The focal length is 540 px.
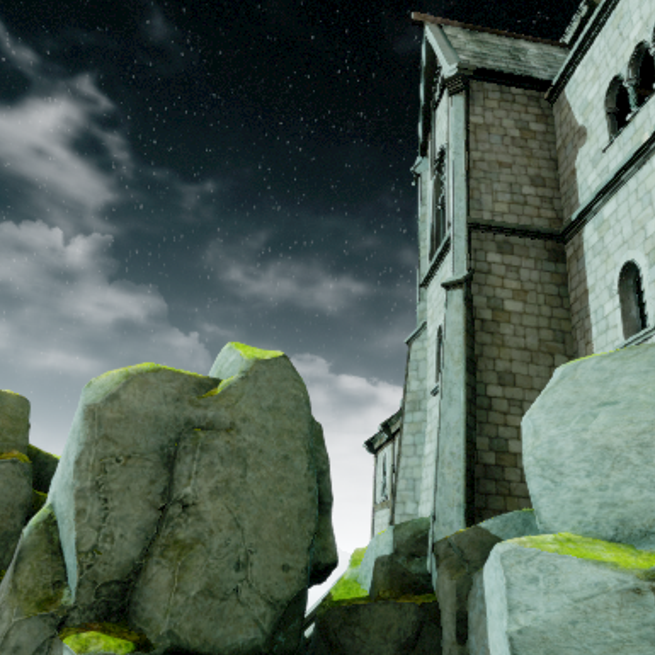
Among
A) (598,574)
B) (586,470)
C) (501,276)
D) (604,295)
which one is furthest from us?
(501,276)

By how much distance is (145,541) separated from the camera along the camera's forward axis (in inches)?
324

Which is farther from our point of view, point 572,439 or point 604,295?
point 604,295

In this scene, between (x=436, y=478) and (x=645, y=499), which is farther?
(x=436, y=478)

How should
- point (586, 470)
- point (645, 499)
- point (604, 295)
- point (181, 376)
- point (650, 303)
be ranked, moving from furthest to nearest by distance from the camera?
point (604, 295), point (650, 303), point (181, 376), point (586, 470), point (645, 499)

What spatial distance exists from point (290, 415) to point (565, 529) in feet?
17.0

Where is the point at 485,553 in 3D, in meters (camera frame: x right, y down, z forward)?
(2.79, 3.98, 9.13)

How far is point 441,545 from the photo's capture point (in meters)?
10.5

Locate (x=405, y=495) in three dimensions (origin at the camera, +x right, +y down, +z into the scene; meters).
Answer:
(2.46, 5.23, 16.36)

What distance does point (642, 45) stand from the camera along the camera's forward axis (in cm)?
1308

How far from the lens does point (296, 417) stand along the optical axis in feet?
34.0

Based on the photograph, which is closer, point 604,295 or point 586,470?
point 586,470

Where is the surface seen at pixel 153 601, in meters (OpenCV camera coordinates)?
(-2.43, 3.90, 7.69)

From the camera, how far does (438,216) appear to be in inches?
742

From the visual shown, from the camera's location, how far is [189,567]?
26.1 feet

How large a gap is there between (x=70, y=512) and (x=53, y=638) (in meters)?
1.65

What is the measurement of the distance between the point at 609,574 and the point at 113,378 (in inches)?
298

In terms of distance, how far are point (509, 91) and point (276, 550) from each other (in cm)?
1579

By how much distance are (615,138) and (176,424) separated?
40.9 feet

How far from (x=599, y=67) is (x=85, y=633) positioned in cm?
1722

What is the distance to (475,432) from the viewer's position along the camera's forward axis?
1295 cm

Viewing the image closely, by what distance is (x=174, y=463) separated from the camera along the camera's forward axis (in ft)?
28.9

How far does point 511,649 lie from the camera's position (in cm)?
623
